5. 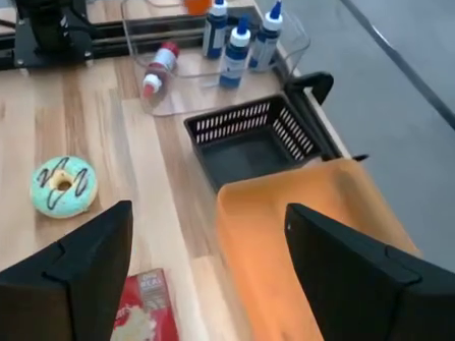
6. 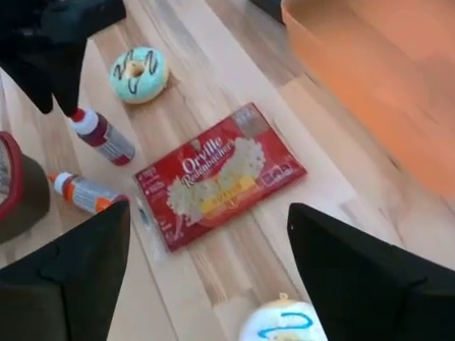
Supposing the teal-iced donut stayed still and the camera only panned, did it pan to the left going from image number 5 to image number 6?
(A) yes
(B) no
A
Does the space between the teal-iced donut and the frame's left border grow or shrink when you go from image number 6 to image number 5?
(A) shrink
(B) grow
A
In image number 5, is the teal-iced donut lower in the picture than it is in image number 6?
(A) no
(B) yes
B
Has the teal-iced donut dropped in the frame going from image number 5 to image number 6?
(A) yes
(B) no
B
